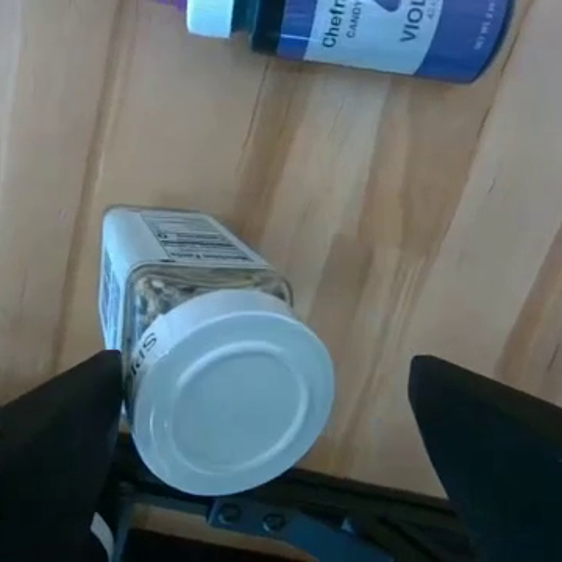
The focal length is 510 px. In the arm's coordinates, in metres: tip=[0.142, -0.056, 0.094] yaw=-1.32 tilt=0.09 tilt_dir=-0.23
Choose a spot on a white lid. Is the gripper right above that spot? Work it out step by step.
White lid: pixel (227, 397)
Going straight down, the gripper lands at: (269, 374)
Offset right in the picture ≈ -0.010 m
Offset up in the picture ≈ 0.004 m
Picture right, in the arm's axes = (cos(yaw), sin(yaw)) = (cos(-1.32), sin(-1.32)) = (0.248, -0.969)
Picture up, in the arm's axes = (-sin(yaw), cos(yaw)) = (0.969, 0.248)
Move = offset right × picture right + offset up × picture up = -0.010 × (0.248, -0.969) + 0.004 × (0.969, 0.248) = (0.001, 0.011) m
Target = tip + move = (0.142, -0.056) + (0.001, 0.011) = (0.143, -0.045) m
Length of the move = √(0.001² + 0.011²) = 0.011 m
Lined up (within 0.02 m)? 0.011 < 0.02, so yes
